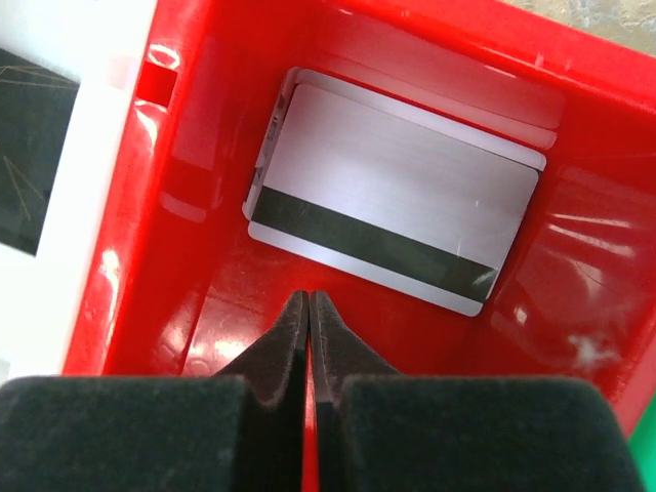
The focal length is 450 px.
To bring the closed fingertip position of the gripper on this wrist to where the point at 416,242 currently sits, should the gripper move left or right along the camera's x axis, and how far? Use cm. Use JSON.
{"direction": "right", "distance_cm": 3.7}

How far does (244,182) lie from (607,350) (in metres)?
0.11

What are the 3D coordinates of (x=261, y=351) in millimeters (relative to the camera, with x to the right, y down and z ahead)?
(-14, 22, 92)

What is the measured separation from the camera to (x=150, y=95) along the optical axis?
0.08 meters

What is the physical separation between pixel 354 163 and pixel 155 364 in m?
0.09

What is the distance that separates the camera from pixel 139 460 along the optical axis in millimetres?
29

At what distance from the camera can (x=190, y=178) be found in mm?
104

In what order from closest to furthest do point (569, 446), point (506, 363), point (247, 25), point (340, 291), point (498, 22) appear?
point (569, 446) → point (498, 22) → point (247, 25) → point (506, 363) → point (340, 291)

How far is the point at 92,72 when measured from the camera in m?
0.08

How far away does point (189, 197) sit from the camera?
108mm

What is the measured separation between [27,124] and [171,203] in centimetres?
9.8

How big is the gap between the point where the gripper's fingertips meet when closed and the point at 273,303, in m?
0.02

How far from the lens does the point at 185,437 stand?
3.1cm

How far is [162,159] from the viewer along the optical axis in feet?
0.28

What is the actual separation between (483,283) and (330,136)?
0.239 ft

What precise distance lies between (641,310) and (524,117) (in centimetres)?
7.1

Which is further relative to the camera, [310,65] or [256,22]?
[310,65]

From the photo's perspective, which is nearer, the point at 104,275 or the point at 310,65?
the point at 104,275

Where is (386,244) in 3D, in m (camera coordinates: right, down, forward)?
(0.020, 0.000, 0.154)

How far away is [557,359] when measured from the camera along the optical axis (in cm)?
11.4

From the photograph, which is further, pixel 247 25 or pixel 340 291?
pixel 340 291

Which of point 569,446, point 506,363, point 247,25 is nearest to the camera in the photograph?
point 569,446

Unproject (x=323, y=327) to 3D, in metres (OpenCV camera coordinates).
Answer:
(-0.001, 0.019, 0.106)

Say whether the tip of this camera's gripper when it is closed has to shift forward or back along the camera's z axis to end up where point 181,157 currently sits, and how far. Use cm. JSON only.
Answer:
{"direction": "back", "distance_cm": 5.5}

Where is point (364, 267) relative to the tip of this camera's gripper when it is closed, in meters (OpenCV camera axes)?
(0.019, -0.010, 0.006)

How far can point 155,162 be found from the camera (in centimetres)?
8.5

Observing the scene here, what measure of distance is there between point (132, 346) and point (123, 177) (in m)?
0.04
